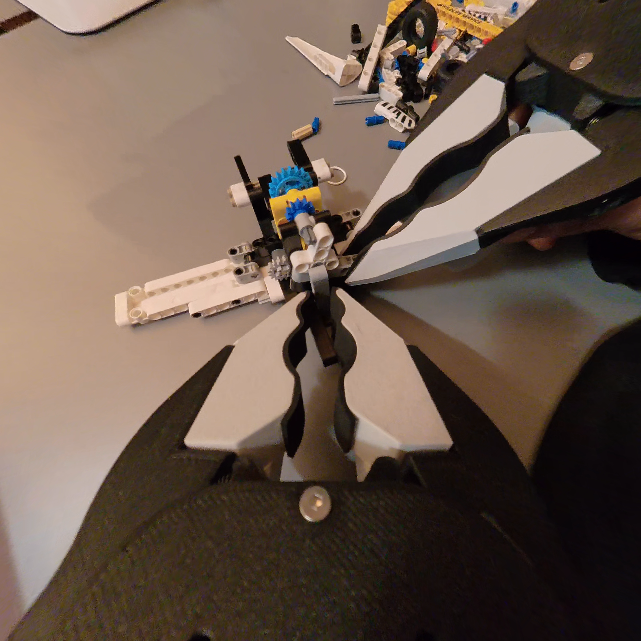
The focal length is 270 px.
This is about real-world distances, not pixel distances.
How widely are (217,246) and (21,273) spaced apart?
12.7 cm

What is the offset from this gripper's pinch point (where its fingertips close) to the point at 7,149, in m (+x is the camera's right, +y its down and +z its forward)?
(-0.246, -0.120, 0.059)

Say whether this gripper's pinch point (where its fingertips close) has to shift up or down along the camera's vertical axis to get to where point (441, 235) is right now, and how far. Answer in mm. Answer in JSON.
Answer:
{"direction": "up", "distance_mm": 21}

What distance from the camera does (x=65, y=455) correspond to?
0.142 m

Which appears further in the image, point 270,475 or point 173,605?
point 270,475

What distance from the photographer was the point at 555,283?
0.586 feet

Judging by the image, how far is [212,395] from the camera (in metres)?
0.076

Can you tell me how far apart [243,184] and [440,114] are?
0.343 ft

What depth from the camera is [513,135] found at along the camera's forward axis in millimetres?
104

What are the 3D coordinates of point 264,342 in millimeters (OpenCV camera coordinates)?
(-20, 8, 97)

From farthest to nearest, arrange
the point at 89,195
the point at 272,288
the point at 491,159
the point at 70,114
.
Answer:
the point at 70,114
the point at 89,195
the point at 272,288
the point at 491,159

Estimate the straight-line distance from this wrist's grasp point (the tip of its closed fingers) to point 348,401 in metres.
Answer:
0.087

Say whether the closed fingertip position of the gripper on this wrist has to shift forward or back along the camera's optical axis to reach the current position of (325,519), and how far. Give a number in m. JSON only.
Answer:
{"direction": "back", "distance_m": 0.102}

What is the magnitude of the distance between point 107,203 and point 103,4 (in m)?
0.252

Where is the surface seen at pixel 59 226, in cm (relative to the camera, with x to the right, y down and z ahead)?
(-18.3, -6.6, 18.9)

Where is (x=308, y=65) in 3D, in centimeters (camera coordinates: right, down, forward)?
(-1.1, -23.6, 25.0)

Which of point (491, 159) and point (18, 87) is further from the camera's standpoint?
point (18, 87)

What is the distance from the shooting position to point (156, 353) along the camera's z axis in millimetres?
160

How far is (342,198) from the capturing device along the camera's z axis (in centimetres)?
20.0

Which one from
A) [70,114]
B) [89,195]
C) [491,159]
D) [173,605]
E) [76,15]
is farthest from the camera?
[76,15]

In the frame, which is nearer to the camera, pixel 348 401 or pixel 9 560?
pixel 348 401

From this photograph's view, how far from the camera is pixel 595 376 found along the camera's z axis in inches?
5.74

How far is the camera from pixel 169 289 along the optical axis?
0.552 feet

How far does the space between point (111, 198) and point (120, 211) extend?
0.015 m

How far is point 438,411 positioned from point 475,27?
353 mm

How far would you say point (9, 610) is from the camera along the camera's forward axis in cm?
12.0

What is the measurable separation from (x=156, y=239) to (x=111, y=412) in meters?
0.113
